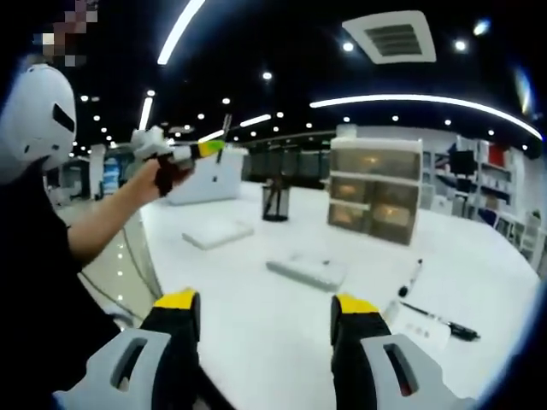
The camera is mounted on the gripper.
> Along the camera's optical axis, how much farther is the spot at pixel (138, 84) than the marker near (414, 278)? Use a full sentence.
With the marker near (414, 278) set to zero depth, the spot at pixel (138, 84) sits at 205.5 cm.
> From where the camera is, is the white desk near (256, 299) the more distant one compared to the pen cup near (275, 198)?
nope
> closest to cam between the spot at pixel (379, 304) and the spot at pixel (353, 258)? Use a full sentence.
Looking at the spot at pixel (379, 304) and the spot at pixel (353, 258), the camera sits closer to the spot at pixel (379, 304).
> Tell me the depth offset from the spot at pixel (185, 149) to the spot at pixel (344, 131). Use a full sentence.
The spot at pixel (344, 131) is farther from the camera than the spot at pixel (185, 149) by 448.8 cm.
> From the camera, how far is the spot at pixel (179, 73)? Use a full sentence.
In camera coordinates, the spot at pixel (179, 73) has a depth of 233.6 cm.
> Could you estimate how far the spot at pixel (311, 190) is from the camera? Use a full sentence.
The distance from the camera to the spot at pixel (311, 190) is 131.7 cm.
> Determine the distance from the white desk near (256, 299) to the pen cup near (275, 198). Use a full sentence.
Measured point to point, the white desk near (256, 299) and the pen cup near (275, 198) are 33.5 cm apart.
